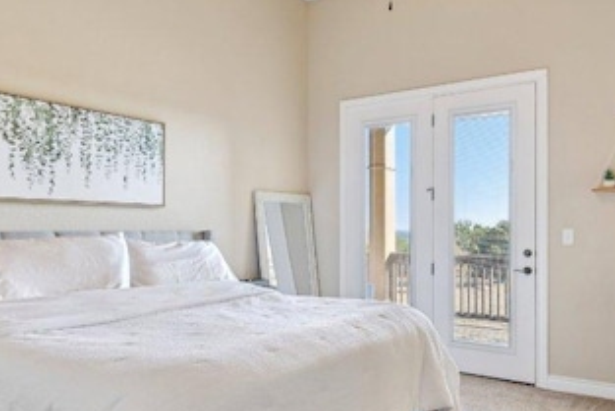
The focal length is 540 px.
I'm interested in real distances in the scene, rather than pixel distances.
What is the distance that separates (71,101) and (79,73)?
20 cm

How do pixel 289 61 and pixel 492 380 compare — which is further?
pixel 289 61

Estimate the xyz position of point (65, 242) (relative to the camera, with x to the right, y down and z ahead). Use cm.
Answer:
(-131, 21, 311)

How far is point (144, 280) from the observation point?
3384mm

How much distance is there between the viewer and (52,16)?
11.7 feet

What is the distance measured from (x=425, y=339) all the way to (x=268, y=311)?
0.83 meters

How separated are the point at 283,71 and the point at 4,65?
8.20 ft

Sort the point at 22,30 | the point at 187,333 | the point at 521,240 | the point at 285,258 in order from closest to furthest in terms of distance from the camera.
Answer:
the point at 187,333 < the point at 22,30 < the point at 521,240 < the point at 285,258

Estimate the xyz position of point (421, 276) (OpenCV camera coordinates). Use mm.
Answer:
(1013, 622, 4600)

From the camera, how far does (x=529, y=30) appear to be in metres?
4.09

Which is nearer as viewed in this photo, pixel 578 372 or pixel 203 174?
pixel 578 372

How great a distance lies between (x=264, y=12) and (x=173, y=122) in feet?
4.97

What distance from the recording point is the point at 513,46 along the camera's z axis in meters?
4.17

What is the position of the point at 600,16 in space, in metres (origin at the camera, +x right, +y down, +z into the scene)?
(2.13, -1.36, 3.76)

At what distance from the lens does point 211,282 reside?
344cm

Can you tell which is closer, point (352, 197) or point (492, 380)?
point (492, 380)

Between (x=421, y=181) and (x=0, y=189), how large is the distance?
10.0 ft

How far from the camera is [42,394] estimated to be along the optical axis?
1.79 m

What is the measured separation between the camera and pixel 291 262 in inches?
200

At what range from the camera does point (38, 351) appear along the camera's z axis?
79.7 inches

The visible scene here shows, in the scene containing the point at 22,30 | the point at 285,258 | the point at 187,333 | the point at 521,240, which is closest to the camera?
the point at 187,333

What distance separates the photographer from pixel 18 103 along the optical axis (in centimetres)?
335

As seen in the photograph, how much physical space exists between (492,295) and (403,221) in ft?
3.35
